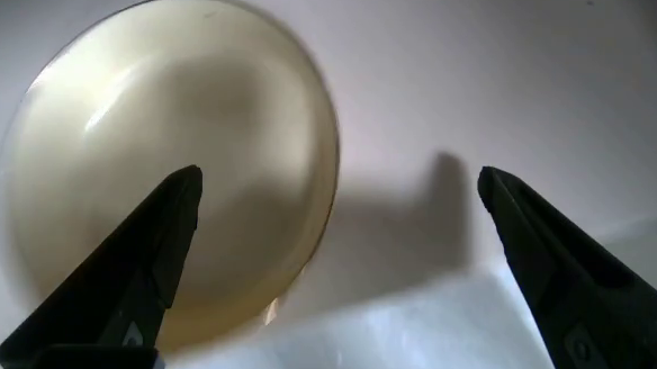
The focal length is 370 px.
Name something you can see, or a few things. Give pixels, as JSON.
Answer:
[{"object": "plate", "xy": [171, 162]}]

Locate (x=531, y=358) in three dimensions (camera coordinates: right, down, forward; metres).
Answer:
(0.274, 0.235, 0.506)

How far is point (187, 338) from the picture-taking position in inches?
5.86

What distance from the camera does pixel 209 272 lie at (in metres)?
0.162

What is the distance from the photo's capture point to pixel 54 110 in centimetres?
15.8

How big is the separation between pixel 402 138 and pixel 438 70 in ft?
0.129

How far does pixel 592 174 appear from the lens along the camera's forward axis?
6.30 inches

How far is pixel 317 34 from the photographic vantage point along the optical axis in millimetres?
192

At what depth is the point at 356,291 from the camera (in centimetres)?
17.0

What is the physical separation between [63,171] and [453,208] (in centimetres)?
17.6

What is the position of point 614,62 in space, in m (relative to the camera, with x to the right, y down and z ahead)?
(0.128, -0.055, 0.169)

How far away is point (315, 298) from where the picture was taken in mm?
168

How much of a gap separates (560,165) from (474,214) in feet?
0.138

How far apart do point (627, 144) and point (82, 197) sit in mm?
239

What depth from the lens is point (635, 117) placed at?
0.162m
